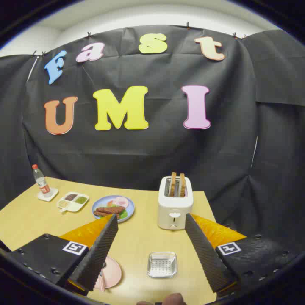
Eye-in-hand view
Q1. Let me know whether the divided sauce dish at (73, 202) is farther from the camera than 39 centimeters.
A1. yes

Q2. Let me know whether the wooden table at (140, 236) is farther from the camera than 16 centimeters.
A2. yes

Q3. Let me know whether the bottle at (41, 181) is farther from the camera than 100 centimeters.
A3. no

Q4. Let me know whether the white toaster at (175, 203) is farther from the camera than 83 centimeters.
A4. no

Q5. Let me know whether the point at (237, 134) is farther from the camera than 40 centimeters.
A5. yes

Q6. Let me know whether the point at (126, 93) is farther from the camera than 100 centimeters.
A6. no

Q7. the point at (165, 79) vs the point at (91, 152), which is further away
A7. Between the point at (165, 79) and the point at (91, 152), the greater distance from the camera belongs to the point at (91, 152).

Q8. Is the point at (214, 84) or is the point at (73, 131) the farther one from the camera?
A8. Of the two, the point at (214, 84) and the point at (73, 131), the farther is the point at (73, 131).

